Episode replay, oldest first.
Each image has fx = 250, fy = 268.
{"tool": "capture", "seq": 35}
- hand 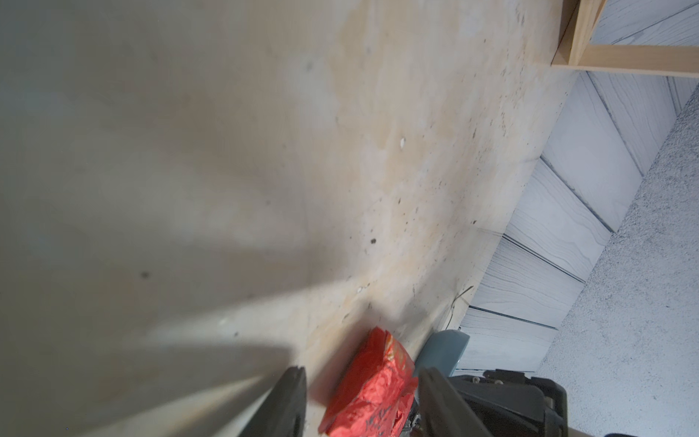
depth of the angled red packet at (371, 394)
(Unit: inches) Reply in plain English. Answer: It's roughly 4.5 inches from the lens.
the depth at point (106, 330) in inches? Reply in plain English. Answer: About 1.7 inches from the camera.
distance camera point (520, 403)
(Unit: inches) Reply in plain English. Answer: 6.4 inches.
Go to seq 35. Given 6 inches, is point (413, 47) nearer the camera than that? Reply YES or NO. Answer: YES
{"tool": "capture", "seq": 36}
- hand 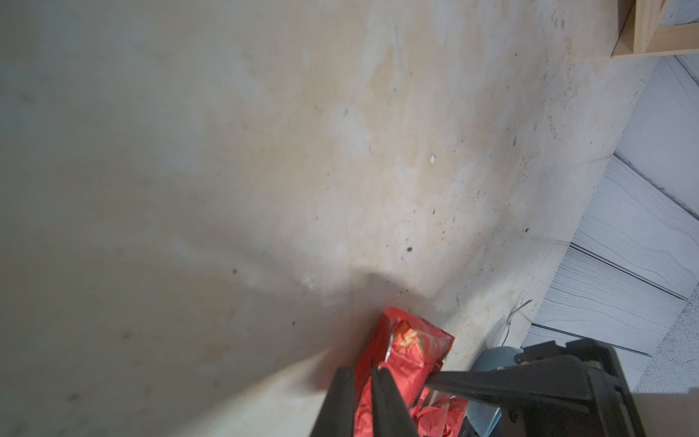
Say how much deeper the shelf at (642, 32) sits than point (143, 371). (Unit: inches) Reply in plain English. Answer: 5.9 inches.
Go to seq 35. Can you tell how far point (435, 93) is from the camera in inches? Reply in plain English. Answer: Somewhere near 4.1 inches.
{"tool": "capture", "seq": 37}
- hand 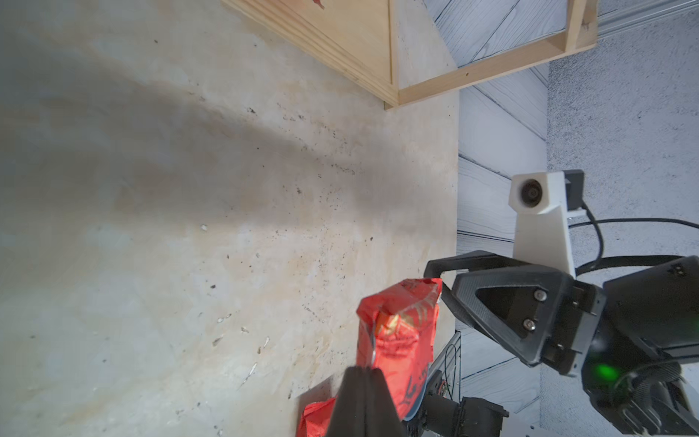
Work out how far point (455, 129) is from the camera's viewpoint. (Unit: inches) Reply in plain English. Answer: Maybe 26.8 inches.
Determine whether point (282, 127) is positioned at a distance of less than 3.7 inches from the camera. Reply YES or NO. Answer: NO
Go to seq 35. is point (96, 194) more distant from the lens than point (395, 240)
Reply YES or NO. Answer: NO
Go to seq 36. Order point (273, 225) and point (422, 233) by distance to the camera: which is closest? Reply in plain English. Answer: I'd say point (273, 225).
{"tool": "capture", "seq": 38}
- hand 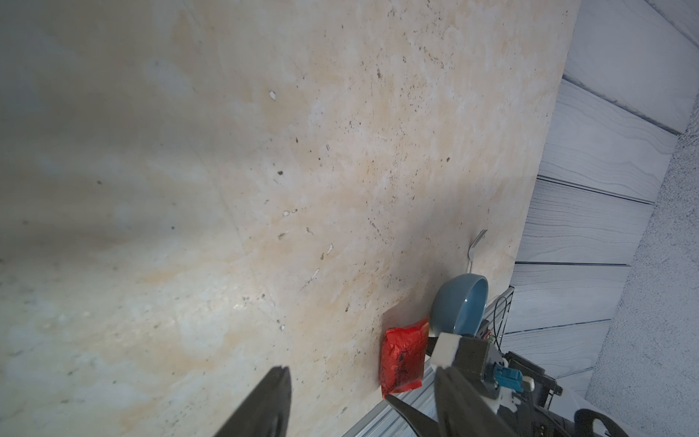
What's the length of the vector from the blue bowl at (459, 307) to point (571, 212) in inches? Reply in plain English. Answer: Roughly 19.0 inches in a straight line.
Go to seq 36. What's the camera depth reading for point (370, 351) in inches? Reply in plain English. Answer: It's roughly 4.5 inches from the lens.
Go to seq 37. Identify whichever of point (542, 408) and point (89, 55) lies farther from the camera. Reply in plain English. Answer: Point (542, 408), it's more distant.
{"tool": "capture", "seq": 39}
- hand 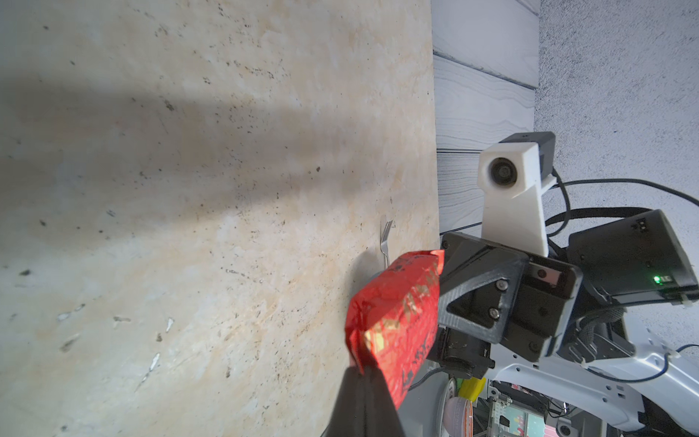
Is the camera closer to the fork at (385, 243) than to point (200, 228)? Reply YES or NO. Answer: NO
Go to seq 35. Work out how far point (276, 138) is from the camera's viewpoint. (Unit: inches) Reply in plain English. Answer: Around 2.2 inches.
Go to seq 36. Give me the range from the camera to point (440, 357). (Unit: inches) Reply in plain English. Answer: It's about 5.1 inches away.
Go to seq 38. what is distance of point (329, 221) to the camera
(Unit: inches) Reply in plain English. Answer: That's 7.4 inches.
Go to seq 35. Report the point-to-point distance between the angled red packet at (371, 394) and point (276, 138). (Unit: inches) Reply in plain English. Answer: Around 4.6 inches, point to point.
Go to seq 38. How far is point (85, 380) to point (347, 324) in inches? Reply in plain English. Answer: approx 6.6 inches
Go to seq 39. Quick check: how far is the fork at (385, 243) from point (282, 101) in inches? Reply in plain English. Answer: Looks like 10.1 inches.
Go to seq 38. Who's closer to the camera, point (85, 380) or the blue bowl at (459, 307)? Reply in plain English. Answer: Point (85, 380).
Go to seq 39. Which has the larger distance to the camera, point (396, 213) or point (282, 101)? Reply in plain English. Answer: Probably point (396, 213).
